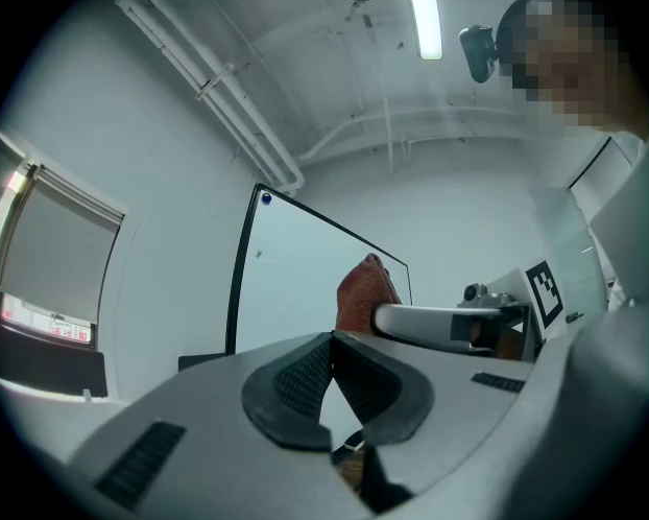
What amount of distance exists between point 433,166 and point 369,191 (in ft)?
3.072

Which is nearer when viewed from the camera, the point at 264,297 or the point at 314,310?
the point at 264,297

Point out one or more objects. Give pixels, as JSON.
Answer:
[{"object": "cloth", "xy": [364, 298]}]

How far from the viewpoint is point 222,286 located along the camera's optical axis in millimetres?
1202

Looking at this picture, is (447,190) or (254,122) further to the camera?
(447,190)

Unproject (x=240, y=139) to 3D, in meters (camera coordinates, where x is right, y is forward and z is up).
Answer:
(-0.824, 1.198, 1.166)

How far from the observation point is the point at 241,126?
3.484ft

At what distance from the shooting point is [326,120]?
65.86 inches

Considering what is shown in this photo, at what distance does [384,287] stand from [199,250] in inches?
53.89

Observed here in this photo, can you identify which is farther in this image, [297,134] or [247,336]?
[297,134]

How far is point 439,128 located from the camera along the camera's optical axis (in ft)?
4.145

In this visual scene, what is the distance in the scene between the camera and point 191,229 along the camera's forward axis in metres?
0.981

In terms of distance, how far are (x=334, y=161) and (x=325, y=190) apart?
24.42 inches

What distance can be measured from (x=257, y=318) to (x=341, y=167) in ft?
7.893

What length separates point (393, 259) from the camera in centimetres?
103.3

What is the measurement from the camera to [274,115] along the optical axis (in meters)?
1.533

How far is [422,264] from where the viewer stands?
54.57 inches

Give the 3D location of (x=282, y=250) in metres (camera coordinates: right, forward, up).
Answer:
(-0.122, 0.446, 0.028)
